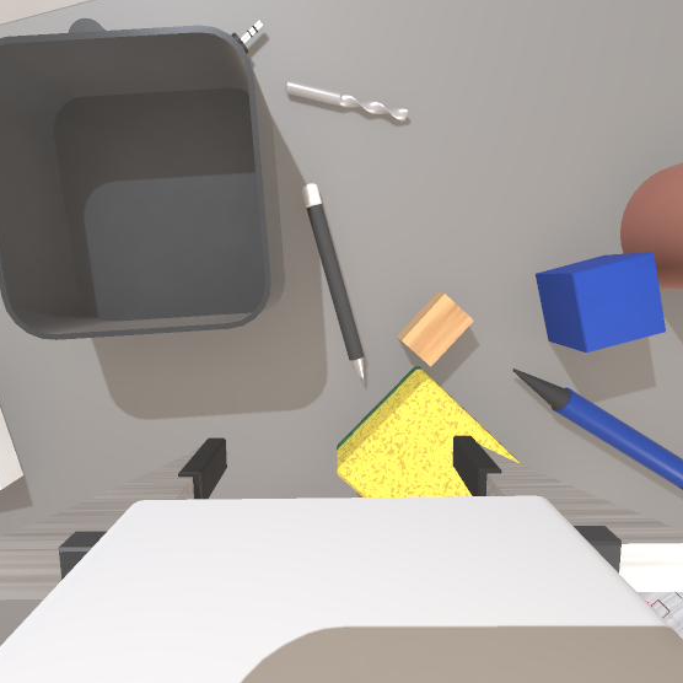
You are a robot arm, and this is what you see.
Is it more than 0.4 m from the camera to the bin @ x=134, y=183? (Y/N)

N

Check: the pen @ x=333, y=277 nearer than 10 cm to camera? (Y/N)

N

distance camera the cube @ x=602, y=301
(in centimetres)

The cube @ x=602, y=301 sits 21.2 cm from the camera.

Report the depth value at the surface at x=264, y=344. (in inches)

From the lens, the surface at x=264, y=344 is about 9.9 in away.

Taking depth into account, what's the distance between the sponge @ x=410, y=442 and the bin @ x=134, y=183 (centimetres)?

The actual distance between the sponge @ x=410, y=442 and the bin @ x=134, y=183 is close to 19.9 cm.

